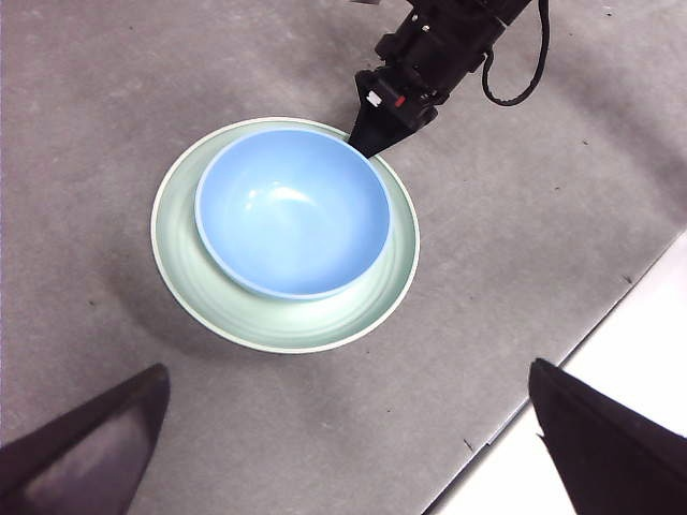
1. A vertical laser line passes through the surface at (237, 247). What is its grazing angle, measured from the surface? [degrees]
65°.
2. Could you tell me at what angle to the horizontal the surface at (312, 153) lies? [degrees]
63°.
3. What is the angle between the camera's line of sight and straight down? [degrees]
31°.
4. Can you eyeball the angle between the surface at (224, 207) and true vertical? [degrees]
40°.
